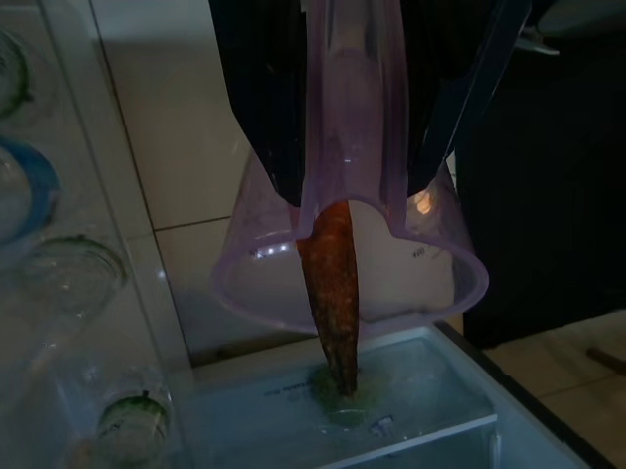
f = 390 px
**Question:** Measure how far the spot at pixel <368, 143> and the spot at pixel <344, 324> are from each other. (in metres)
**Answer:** ~0.060 m.

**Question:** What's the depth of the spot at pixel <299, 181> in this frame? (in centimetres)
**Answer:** ~8.8 cm.

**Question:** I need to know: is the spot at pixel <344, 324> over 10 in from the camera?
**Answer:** No.

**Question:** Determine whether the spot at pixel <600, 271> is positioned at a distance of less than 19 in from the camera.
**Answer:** No.

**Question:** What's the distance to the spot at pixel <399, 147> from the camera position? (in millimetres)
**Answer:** ~88 mm.

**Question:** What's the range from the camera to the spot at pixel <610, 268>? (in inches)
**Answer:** ~35.1 in.

